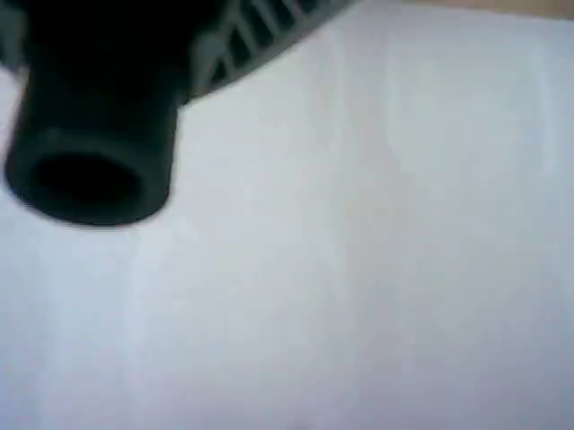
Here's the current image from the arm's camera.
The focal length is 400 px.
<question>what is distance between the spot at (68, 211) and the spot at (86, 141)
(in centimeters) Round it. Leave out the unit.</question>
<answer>2</answer>
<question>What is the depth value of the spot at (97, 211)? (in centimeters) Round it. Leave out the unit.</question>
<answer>8</answer>
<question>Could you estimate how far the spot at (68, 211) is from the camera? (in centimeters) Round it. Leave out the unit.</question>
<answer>7</answer>
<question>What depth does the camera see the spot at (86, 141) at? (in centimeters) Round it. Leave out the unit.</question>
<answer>6</answer>
